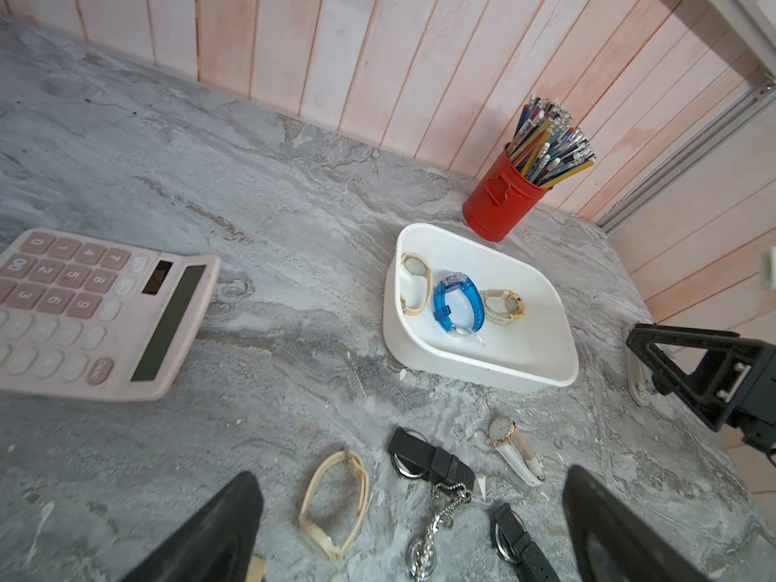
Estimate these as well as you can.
If the blue watch at (456, 282) tows the pink calculator behind it, which way is the pair heading in the image, right or left?
right
Which of the blue watch at (456, 282) or the pink calculator would come nearer the other if slid leftward in the camera's view?
the blue watch
If a radar at the camera scanned the scene, which of the pink calculator or the blue watch at (456, 282) would give the longer echo delay?
the blue watch
If a horizontal line swept down the image from its top edge, which would it touch first, the tan watch at (347, 457) or the blue watch at (456, 282)?
the blue watch
